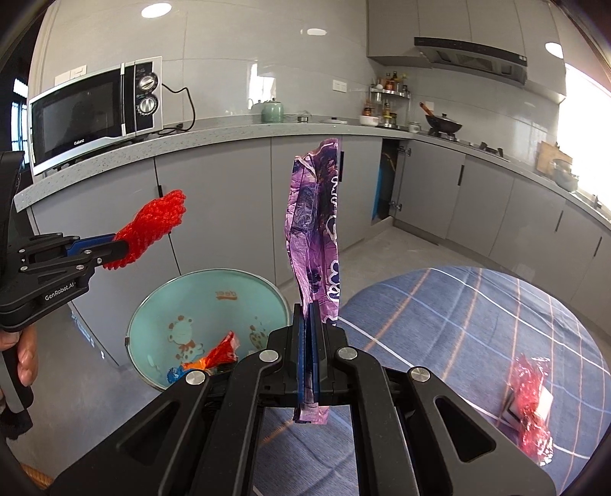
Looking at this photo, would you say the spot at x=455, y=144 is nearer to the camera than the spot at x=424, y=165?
yep
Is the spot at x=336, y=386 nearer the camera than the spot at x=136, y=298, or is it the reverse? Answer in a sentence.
The spot at x=336, y=386 and the spot at x=136, y=298 differ in depth, and the closer of them is the spot at x=336, y=386.
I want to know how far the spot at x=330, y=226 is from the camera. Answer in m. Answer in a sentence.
The distance between the camera and the spot at x=330, y=226 comes out to 0.15 m.
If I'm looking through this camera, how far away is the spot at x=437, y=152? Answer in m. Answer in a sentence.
The spot at x=437, y=152 is at a depth of 1.35 m.
